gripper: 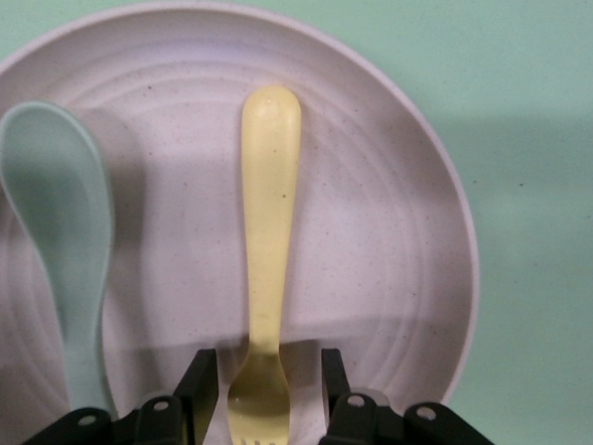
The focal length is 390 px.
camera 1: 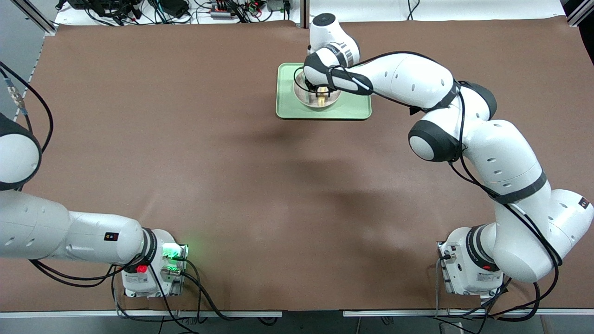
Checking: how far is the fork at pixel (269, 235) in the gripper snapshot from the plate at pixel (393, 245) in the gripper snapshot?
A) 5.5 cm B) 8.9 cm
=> A)
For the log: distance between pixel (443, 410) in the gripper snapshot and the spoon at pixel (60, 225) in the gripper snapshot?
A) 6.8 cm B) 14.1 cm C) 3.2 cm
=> B)
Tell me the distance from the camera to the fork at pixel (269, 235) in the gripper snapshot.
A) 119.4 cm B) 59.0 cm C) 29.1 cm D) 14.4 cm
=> D)
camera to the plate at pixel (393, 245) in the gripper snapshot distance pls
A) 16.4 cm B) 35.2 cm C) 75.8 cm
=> A)
